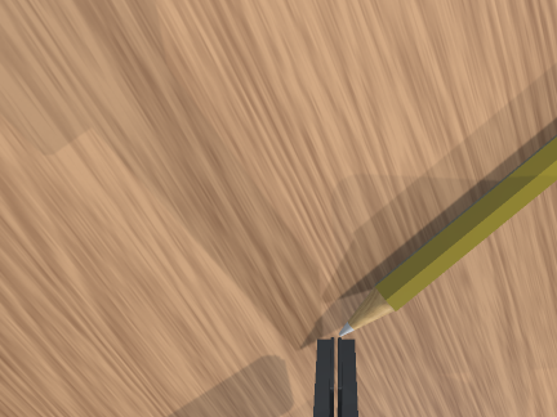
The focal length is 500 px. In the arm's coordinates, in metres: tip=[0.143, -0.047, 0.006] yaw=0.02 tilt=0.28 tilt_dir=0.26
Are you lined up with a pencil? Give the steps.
Pencil: pixel (511, 193)
Spot straight below the gripper: (329, 348)
Gap right in the picture ≈ 0.044 m
Gap up in the picture ≈ 0.044 m
Picture right, in the arm's axes = (cos(yaw), sin(yaw)) = (cos(0.02), sin(0.02)) = (1.000, 0.020)
Picture up, in the arm's axes = (-sin(yaw), cos(yaw)) = (-0.020, 1.000)
Move = gap right × picture right + gap up × picture up = 0.044 × (1.000, 0.020) + 0.044 × (-0.020, 1.000) = (0.043, 0.045) m
Goal = tip + move = (0.143, -0.047) + (0.043, 0.045) = (0.186, -0.002) m
Length of the move = √(0.043² + 0.045²) = 0.062 m
Lined up (within 0.02 m)? 0.062 ≥ 0.02, so no
